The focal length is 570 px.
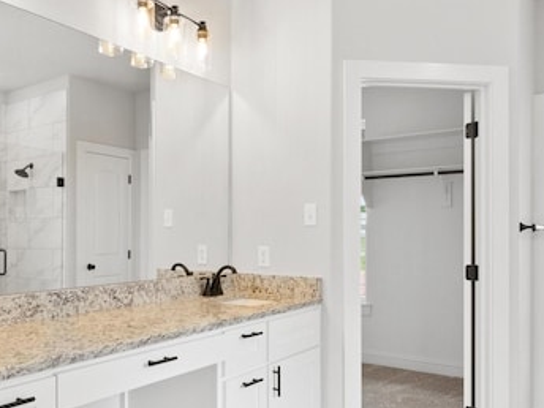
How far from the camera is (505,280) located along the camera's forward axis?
3.16 meters

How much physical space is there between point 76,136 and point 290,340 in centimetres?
134

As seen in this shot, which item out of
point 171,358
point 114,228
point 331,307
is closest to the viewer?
point 171,358

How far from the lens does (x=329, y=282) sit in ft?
9.74

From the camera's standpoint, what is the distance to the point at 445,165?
4.98 m

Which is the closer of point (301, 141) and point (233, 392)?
point (233, 392)

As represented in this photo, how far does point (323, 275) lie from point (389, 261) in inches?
93.7

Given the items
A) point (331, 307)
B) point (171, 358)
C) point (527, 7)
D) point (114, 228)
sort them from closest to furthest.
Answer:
point (171, 358)
point (114, 228)
point (331, 307)
point (527, 7)

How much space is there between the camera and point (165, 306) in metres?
2.66

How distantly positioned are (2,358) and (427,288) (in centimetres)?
415

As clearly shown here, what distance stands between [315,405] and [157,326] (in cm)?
117

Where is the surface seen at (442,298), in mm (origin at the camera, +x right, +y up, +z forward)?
(1402, -801, 4984)

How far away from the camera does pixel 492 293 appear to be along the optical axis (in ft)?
10.3

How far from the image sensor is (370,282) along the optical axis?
5321 mm

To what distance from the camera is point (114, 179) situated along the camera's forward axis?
99.1 inches

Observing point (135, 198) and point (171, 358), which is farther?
point (135, 198)

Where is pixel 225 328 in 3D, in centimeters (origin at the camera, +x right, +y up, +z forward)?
(-19, -50, 224)

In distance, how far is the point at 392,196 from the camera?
17.2 feet

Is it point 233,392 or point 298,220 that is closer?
point 233,392

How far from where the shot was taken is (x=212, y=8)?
10.5 feet

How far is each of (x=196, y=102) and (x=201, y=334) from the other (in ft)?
4.71

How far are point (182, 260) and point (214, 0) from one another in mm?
1462

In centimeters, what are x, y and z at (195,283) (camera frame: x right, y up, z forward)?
(-42, -43, 300)
